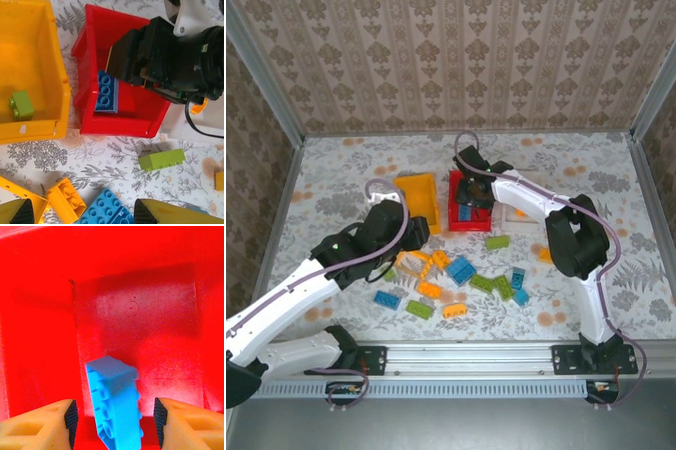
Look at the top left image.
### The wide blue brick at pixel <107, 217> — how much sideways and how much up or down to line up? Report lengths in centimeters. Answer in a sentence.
To aim the arm at the wide blue brick at pixel <107, 217>, jog it 3.3 centimeters to the right and 16.5 centimeters down.

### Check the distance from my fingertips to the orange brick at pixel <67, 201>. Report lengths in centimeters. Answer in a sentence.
The separation between the fingertips and the orange brick at pixel <67, 201> measures 18.8 centimeters.

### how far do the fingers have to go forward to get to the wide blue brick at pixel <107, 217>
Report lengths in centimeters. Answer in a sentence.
Looking down the gripper's axis, the fingertips are behind the wide blue brick at pixel <107, 217> by 14.7 centimeters.

